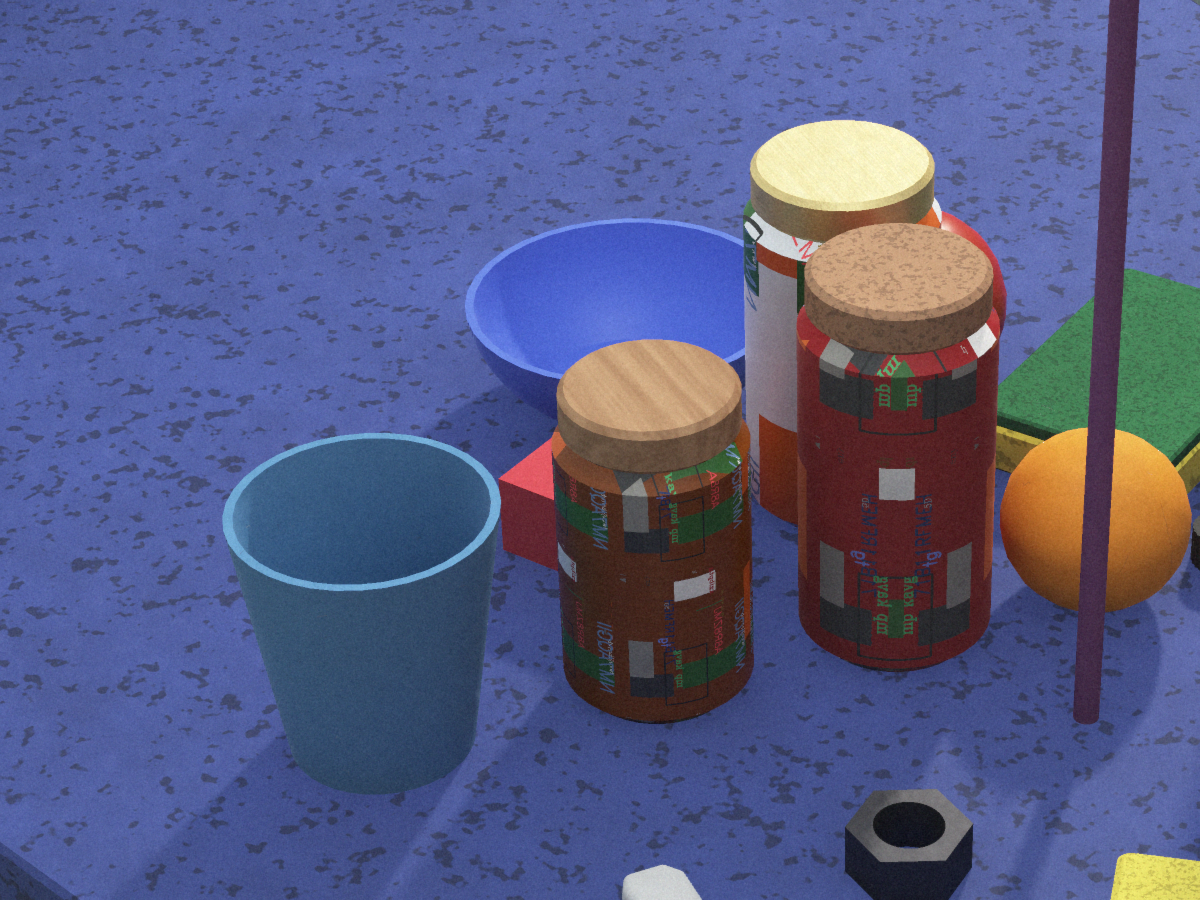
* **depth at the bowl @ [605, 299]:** 1215 millimeters
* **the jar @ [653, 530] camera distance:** 981 millimeters
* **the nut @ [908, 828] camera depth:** 971 millimeters
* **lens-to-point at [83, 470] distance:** 1160 millimeters
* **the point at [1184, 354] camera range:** 1150 millimeters
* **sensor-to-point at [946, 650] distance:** 1038 millimeters
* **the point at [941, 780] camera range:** 1000 millimeters
